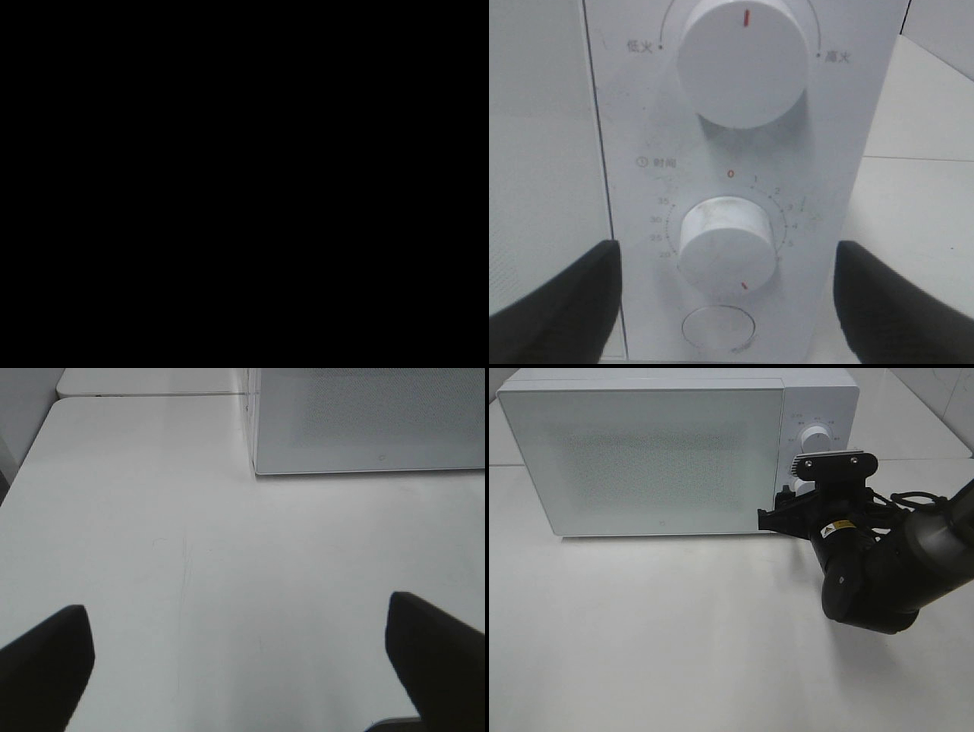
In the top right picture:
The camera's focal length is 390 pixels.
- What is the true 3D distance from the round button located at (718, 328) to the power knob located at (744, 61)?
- about 0.138 meters
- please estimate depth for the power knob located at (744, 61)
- about 0.104 meters
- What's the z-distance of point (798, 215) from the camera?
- about 0.155 meters
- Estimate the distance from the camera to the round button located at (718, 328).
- about 0.194 meters
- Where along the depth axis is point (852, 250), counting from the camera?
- about 0.111 meters
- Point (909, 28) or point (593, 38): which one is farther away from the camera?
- point (909, 28)
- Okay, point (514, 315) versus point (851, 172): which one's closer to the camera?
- point (514, 315)
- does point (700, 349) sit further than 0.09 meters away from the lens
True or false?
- true
